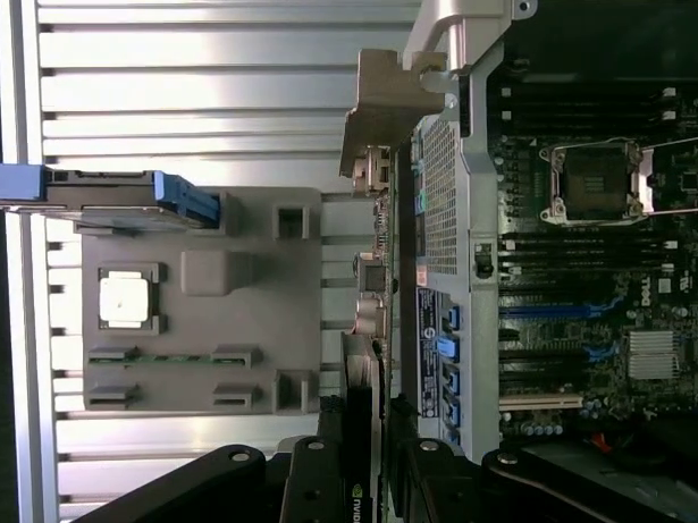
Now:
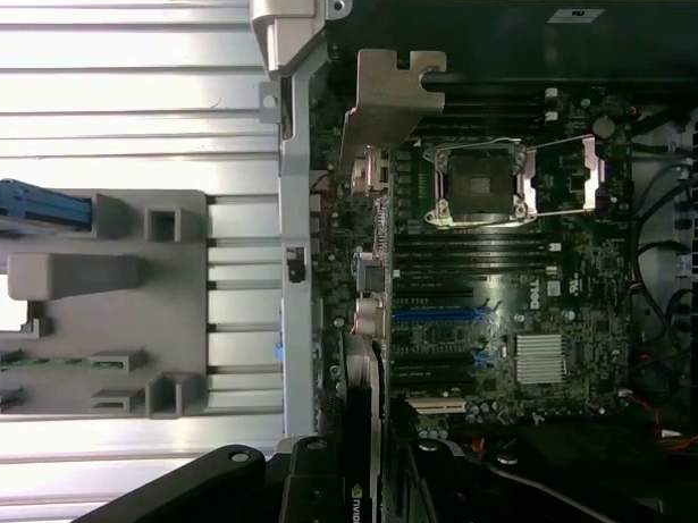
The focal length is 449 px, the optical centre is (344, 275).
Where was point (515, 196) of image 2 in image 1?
[629, 195]
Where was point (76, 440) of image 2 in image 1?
[190, 437]
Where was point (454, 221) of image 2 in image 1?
[569, 219]
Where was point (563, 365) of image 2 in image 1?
[675, 361]
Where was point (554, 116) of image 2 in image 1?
[672, 115]
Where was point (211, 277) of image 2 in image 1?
[324, 275]
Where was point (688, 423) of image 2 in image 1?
out of view
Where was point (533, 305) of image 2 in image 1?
[644, 302]
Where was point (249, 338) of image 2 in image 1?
hidden
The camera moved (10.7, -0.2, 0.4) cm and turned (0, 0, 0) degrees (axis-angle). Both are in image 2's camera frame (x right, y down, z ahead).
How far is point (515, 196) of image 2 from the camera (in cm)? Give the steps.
In image 1: (629, 195)
Lens distortion: small
Without the rotation = (629, 195) rotated by (0, 0, 0) degrees = (629, 195)
Disparity in x = 629 - 515 = 114 px
Pixels from centre = 629 - 344 = 285 px
Depth = (focal length * move right - pixels from centre * move ahead) / disparity = (449 * 10.7 - 285 * 0.4) / 114 = (4804.3 - 114) / 114 = 4690.3 / 114 = 41.1 cm
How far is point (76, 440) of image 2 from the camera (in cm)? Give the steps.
In image 1: (190, 437)
Lens distortion: small
Without the rotation = (190, 437) rotated by (0, 0, 0) degrees = (190, 437)
Disparity in x = 190 - 76 = 114 px
Pixels from centre = 190 - 344 = -154 px
Depth = (focal length * move right - pixels from centre * move ahead) / disparity = (449 * 10.7 - (-154) * 0.4) / 114 = (4804.3 - (-61.6)) / 114 = 4865.9 / 114 = 42.7 cm
